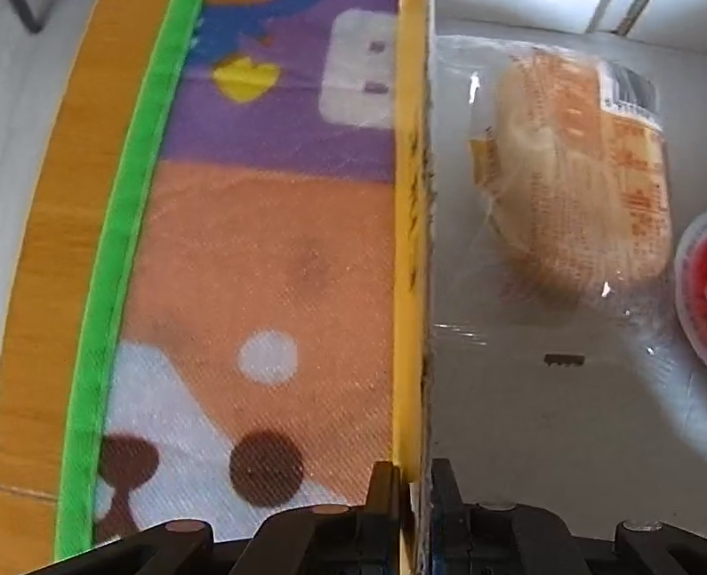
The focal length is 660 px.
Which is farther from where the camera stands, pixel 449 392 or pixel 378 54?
pixel 378 54

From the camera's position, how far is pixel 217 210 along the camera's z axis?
198mm

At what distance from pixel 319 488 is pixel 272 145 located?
104mm

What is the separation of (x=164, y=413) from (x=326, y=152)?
9.2cm

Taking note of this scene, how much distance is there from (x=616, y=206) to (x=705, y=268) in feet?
0.138

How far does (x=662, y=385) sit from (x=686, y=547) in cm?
10.9

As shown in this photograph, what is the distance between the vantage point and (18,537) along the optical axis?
0.175 metres

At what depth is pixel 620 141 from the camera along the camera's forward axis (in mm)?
167

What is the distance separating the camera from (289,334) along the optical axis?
18.9cm

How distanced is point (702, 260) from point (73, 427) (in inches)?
7.67

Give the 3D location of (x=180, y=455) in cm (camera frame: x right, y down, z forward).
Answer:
(-4.9, 4.7, 17.9)

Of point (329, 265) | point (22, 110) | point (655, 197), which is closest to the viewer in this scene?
point (655, 197)

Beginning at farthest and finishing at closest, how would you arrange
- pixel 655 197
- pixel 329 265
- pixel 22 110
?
pixel 22 110 > pixel 329 265 > pixel 655 197

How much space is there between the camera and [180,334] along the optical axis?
0.188m

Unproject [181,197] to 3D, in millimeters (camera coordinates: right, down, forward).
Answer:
(-53, -28, 199)

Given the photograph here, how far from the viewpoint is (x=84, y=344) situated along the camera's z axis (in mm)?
187

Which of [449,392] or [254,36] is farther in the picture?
[254,36]

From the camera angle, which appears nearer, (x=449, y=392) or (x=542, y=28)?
(x=449, y=392)

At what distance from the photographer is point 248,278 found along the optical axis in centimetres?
19.3

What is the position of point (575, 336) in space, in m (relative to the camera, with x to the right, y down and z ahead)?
(0.061, 0.013, 0.176)

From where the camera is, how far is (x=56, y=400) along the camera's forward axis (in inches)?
7.29

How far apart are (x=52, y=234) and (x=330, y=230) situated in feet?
0.298

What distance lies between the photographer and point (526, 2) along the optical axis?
19.6 centimetres
